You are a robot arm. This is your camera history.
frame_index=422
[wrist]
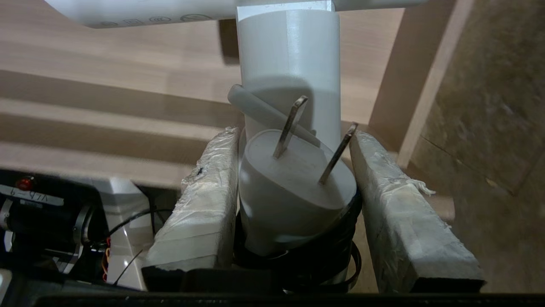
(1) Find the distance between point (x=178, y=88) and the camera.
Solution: I'd estimate 44.2 centimetres.
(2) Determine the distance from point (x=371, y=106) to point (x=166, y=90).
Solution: 33.6 centimetres
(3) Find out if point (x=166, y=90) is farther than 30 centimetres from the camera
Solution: Yes
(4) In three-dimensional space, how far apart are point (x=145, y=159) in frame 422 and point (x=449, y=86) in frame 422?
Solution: 48.1 centimetres or so.
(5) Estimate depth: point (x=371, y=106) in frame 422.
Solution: Maybe 45.9 centimetres.
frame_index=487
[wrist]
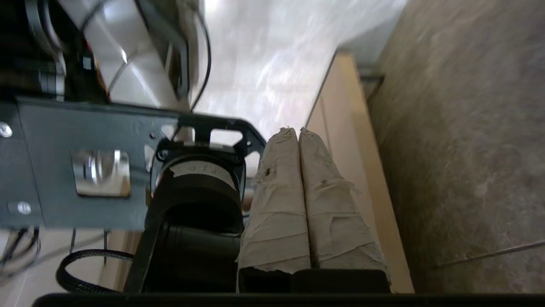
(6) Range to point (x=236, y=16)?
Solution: Depth: 60.9 centimetres.
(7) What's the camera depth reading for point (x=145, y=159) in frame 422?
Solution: Its depth is about 29.5 centimetres.
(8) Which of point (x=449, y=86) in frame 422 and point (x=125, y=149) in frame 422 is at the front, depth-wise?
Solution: Point (x=125, y=149) in frame 422 is in front.
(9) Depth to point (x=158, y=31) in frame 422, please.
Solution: Somewhere near 40.7 centimetres.
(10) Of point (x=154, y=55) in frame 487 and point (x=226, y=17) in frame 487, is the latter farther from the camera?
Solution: Yes
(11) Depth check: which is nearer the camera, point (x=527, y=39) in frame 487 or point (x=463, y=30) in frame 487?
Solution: The closer one is point (x=527, y=39) in frame 487.
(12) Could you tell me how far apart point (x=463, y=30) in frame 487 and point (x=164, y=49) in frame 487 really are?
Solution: 50.9 centimetres or so.
